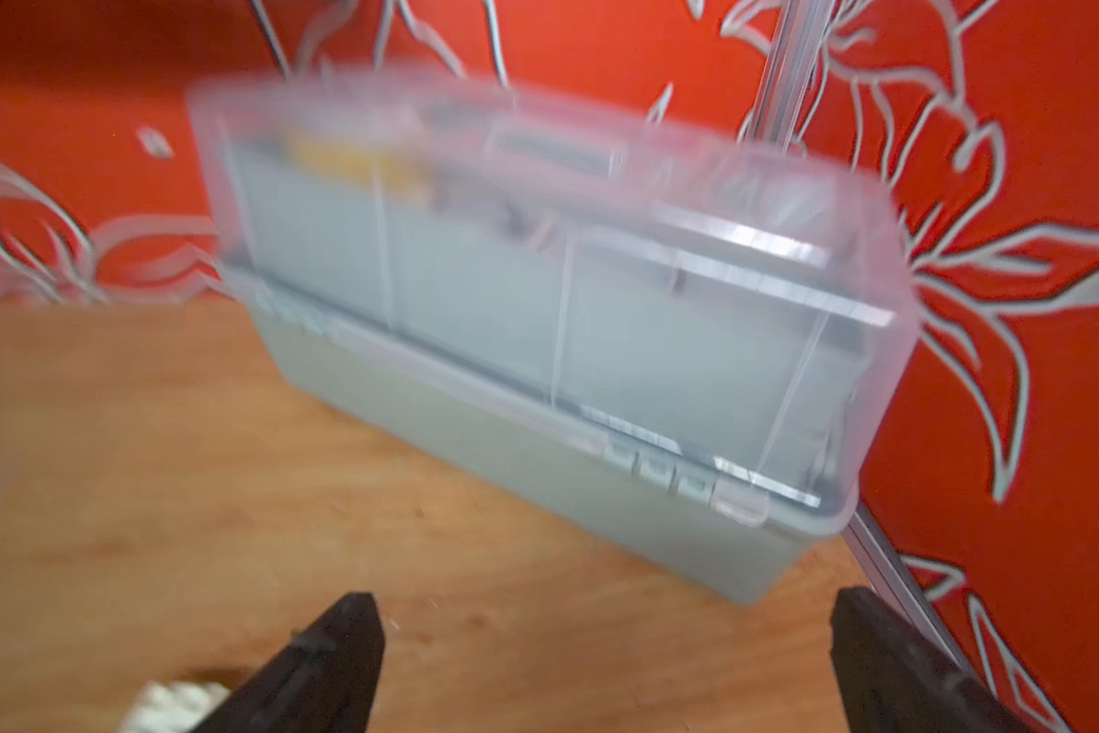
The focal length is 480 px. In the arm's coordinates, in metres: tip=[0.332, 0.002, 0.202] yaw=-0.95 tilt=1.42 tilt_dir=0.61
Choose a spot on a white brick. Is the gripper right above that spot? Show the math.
White brick: pixel (158, 721)
Going straight down, the gripper lands: below the image
Offset right in the image ≈ -0.174 m
Offset up in the image ≈ 0.032 m
Image right, in the arm's axes = (cos(yaw), sin(yaw)) = (cos(-0.95), sin(-0.95)) = (0.582, -0.813)
Image up, in the arm's axes = (-sin(yaw), cos(yaw)) = (0.813, 0.582)
Move = offset right × image right + offset up × image up = -0.174 × (0.582, -0.813) + 0.032 × (0.813, 0.582) = (-0.075, 0.160) m
New position = tip + move = (0.332, 0.002) + (-0.075, 0.160) = (0.257, 0.162) m
Length of the move = √((-0.075)² + 0.160²) = 0.177 m
Lined up (within 0.02 m)? 0.177 ≥ 0.02, so no
